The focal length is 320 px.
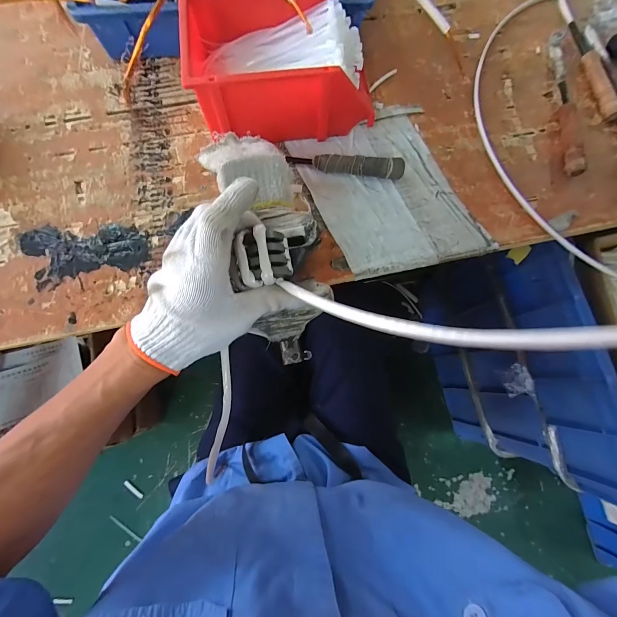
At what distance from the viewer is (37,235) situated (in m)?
0.449

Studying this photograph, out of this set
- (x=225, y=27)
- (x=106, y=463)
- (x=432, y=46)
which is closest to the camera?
(x=225, y=27)

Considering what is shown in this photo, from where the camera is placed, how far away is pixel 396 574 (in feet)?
0.989

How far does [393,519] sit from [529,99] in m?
0.690

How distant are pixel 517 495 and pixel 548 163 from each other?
4.075 feet

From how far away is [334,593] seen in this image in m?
0.262

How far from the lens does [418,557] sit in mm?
301

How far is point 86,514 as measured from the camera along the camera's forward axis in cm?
105.9

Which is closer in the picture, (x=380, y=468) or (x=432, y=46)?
(x=380, y=468)

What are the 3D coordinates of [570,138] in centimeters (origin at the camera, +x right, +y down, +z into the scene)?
(43.7, -28.3, 52.5)

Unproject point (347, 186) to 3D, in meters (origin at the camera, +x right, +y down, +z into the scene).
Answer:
(0.060, -0.187, 0.482)

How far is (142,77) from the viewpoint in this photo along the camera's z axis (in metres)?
0.523

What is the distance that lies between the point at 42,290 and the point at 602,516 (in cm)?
174.7

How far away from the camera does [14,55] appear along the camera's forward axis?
0.525 metres

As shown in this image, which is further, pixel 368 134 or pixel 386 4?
pixel 386 4

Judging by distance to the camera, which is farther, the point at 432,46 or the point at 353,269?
the point at 432,46

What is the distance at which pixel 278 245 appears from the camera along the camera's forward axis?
0.948 ft

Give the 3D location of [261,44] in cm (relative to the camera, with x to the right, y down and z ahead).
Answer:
(-6.7, -37.8, 45.2)

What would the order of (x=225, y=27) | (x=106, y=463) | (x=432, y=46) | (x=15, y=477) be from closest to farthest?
(x=15, y=477), (x=225, y=27), (x=432, y=46), (x=106, y=463)

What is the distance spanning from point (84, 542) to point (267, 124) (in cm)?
137.9

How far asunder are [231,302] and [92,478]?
3.971 feet

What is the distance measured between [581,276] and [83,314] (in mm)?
877

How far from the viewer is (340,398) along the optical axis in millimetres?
524
